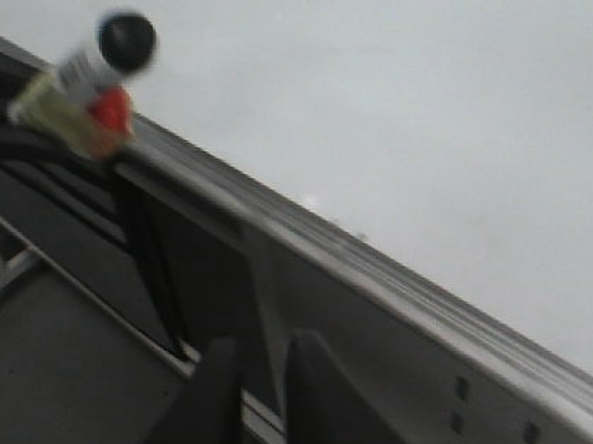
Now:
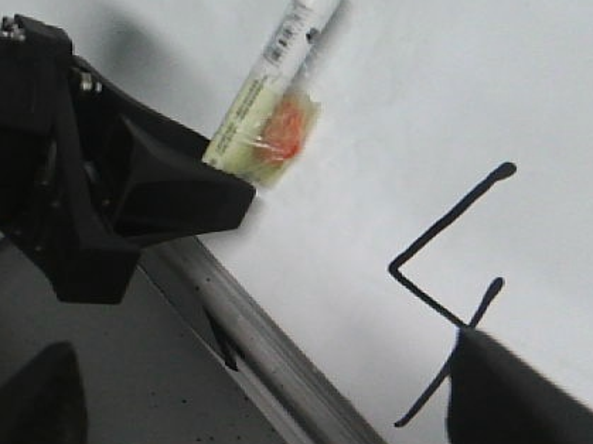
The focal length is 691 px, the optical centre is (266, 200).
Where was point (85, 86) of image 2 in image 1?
moved
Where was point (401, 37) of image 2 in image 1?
out of view
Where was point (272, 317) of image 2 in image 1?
[157, 118]
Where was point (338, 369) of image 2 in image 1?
[213, 136]
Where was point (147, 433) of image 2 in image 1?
out of view
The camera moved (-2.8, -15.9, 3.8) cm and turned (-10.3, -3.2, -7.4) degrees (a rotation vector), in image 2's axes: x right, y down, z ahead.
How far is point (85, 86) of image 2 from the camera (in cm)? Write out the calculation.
In image 1: it moved, so can't triangulate
Estimated depth ≈ 25.5 cm
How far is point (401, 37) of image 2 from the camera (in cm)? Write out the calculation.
In image 1: out of view, so can't triangulate
Estimated depth ≈ 26.4 cm
